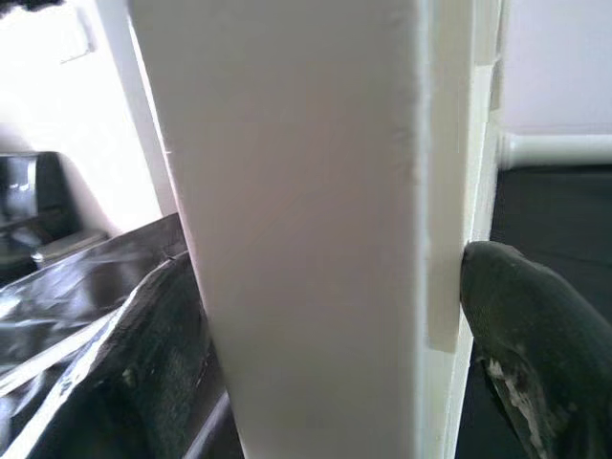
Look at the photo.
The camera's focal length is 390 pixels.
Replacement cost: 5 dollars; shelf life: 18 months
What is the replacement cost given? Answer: 5 dollars
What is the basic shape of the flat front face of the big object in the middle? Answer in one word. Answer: Rectangular
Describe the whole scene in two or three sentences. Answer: A large, plain, pale object with straight edges stands close to the camera, between two dark gripper fingers. A shiny black surface is visible on the left, and there is a dark area on the right. The background is bright and blurry, with white areas and a dark object at the far left.
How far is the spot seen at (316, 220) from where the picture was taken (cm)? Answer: 6.7 centimetres
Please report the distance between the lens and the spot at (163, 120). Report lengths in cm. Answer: 6.5 centimetres
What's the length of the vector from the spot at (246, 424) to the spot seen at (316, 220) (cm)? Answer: 5.2 centimetres
